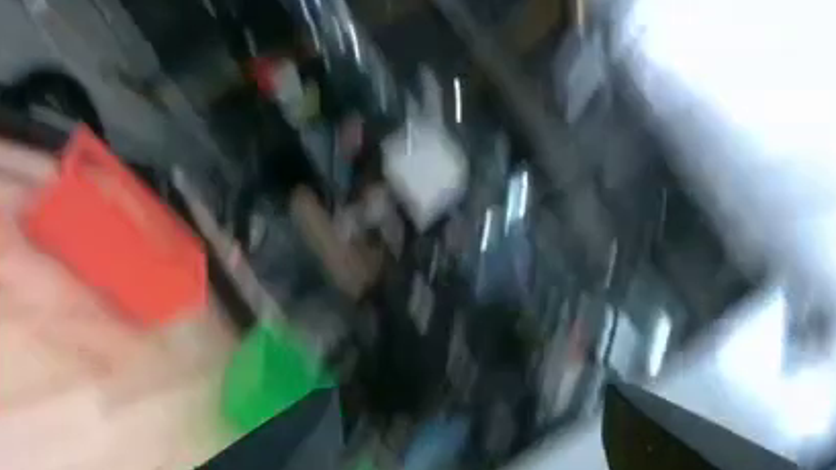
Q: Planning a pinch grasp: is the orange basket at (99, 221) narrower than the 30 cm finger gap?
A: Yep
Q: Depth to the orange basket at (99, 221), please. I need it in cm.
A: About 50 cm from the camera.
